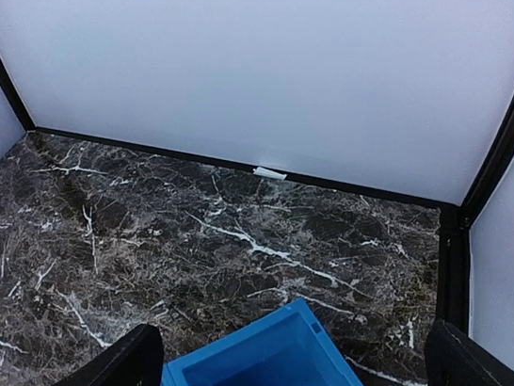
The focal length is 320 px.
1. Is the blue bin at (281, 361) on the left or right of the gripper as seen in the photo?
left
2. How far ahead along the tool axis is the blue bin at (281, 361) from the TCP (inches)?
6.5
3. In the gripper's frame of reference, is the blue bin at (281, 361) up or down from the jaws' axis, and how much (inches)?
10.5 down
